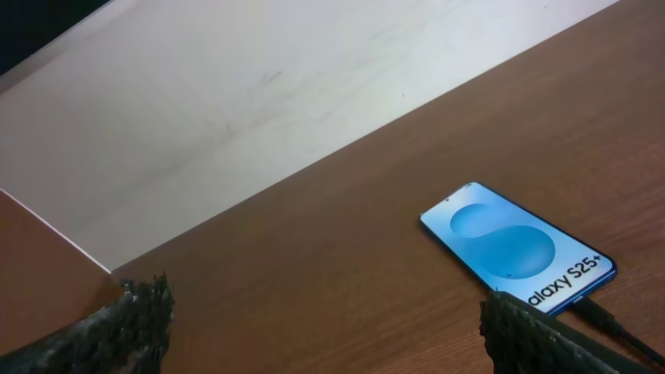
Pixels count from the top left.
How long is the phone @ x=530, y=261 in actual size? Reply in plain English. 155 mm or so.
